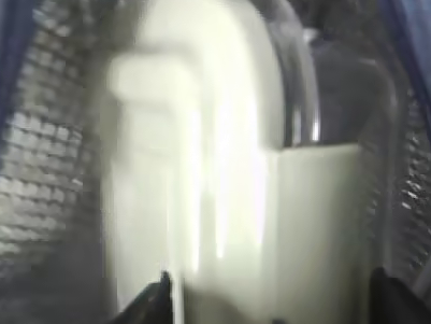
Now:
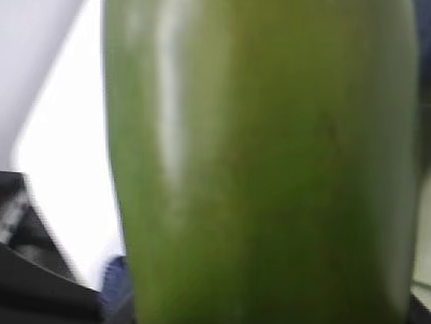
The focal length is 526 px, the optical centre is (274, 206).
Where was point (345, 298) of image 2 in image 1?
moved
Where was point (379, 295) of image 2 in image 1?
on the gripper
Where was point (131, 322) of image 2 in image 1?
on the gripper
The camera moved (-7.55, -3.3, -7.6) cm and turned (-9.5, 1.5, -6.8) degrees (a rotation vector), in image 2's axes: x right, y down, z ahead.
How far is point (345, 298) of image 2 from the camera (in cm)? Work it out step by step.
Match in image 1: it moved, so can't triangulate
Depth ≈ 8.1 cm
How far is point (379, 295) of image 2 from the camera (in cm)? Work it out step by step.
Match in image 1: it moves with the camera, so can't triangulate
Depth ≈ 8.6 cm
